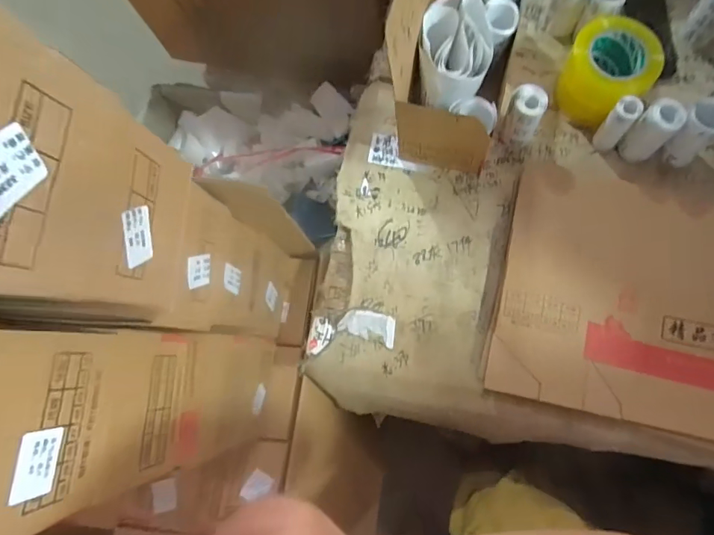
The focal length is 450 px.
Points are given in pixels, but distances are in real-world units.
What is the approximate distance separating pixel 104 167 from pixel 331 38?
1.01 m

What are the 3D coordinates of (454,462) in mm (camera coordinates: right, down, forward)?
(226, 442, 1014)

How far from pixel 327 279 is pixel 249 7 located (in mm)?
821

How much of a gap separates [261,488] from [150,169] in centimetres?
47.7

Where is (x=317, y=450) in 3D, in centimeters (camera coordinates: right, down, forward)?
(-5.5, 27.5, 69.7)

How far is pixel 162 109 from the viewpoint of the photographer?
3.702 feet

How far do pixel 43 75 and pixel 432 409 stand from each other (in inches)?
21.71

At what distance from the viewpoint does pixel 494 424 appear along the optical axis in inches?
24.14

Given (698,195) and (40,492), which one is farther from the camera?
(698,195)

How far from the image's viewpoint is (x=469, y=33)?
0.62 meters

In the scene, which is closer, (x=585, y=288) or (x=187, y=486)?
(x=585, y=288)

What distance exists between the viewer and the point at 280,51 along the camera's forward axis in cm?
118.5

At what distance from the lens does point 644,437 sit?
583 mm

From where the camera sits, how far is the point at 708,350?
56.8 centimetres

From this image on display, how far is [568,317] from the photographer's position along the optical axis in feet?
1.95

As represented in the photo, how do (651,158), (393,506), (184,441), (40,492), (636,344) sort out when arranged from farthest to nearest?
(393,506) → (651,158) → (636,344) → (184,441) → (40,492)

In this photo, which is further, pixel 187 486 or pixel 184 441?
pixel 187 486

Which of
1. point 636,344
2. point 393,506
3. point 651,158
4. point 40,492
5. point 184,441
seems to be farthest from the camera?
point 393,506

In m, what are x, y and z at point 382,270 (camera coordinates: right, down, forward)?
(0.040, 0.005, 0.656)

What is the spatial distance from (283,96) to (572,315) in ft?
2.51

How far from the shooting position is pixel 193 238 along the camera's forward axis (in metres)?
0.44

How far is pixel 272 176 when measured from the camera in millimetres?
998

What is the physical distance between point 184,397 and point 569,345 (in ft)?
1.55
